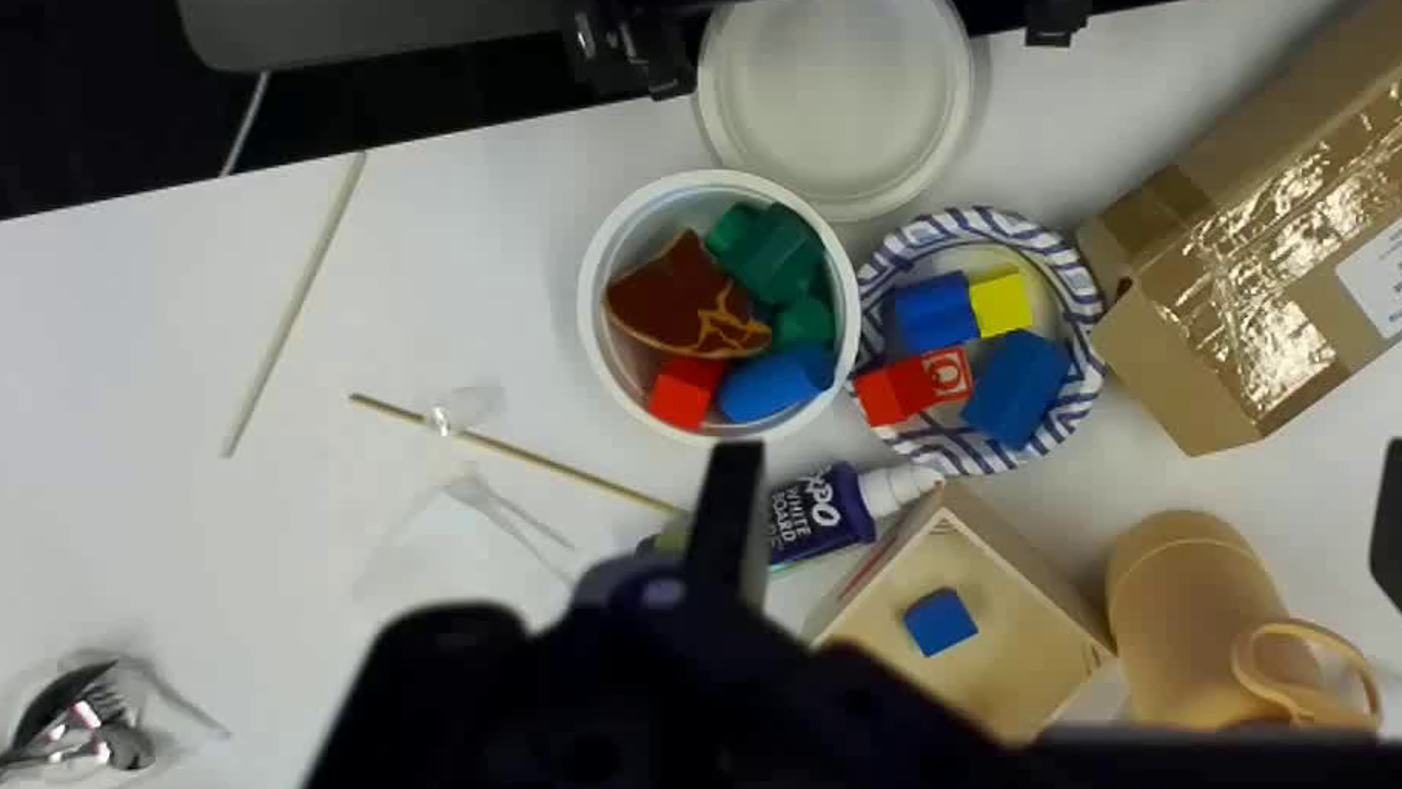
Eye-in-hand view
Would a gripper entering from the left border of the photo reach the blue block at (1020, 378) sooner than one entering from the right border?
no
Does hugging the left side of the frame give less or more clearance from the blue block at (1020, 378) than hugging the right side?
more
